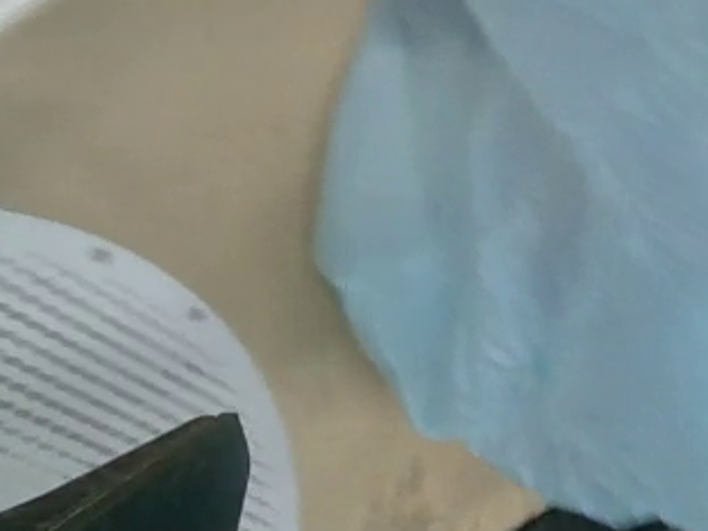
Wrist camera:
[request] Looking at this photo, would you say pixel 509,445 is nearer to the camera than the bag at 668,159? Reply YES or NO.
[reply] NO
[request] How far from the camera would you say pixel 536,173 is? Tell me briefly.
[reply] The camera is 11.0 inches from pixel 536,173.
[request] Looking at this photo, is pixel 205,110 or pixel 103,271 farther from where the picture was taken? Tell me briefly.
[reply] The farther one is pixel 205,110.
